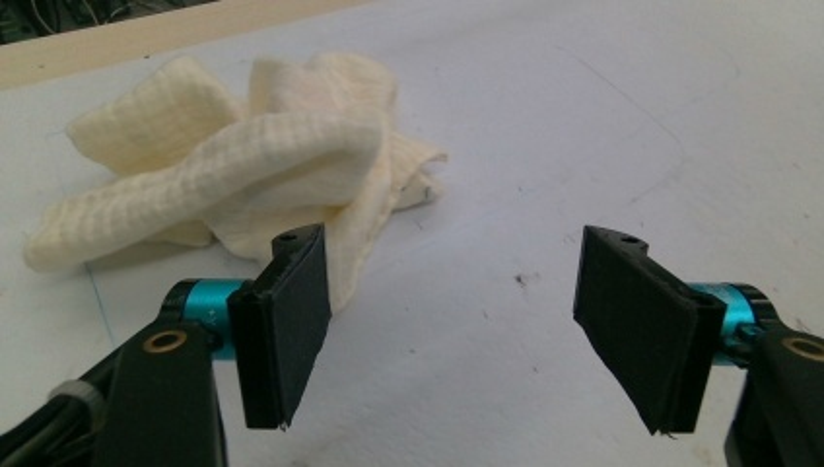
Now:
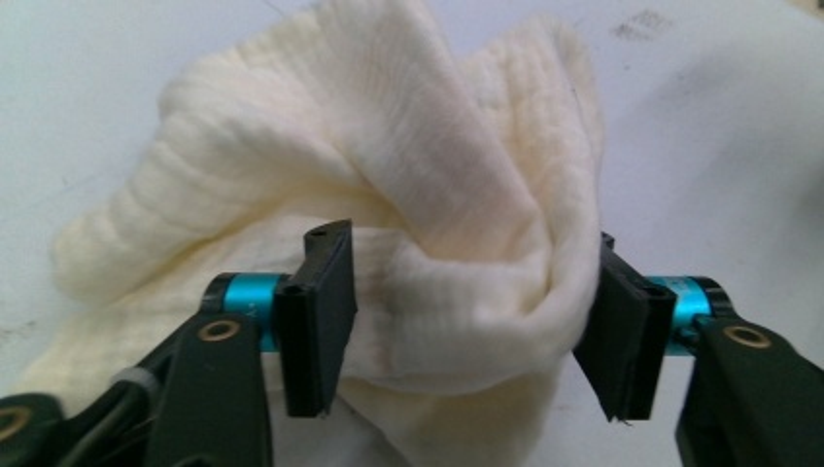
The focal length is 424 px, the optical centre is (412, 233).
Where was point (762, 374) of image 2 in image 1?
on the gripper
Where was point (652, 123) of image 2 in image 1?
out of view
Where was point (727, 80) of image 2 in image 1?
out of view
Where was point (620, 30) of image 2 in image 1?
out of view
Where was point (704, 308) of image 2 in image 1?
on the gripper
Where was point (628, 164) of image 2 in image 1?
out of view
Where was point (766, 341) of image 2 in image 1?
on the gripper
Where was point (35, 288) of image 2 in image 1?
[523, 253]
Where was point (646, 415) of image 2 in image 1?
on the gripper
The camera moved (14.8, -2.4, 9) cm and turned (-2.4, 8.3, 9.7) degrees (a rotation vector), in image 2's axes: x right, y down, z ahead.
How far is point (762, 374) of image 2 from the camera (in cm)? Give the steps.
Match in image 1: it moves with the camera, so can't triangulate
Estimated depth ≈ 5.8 cm
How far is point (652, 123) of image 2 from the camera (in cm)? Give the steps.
Match in image 1: out of view, so can't triangulate
Estimated depth ≈ 22.4 cm
